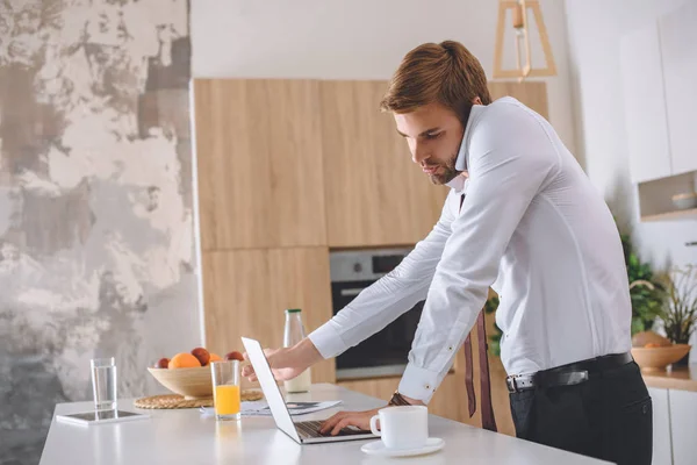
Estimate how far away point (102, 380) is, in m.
2.26
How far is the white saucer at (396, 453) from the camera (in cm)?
138.8
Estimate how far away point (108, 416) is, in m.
2.18
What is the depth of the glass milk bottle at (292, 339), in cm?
247.9
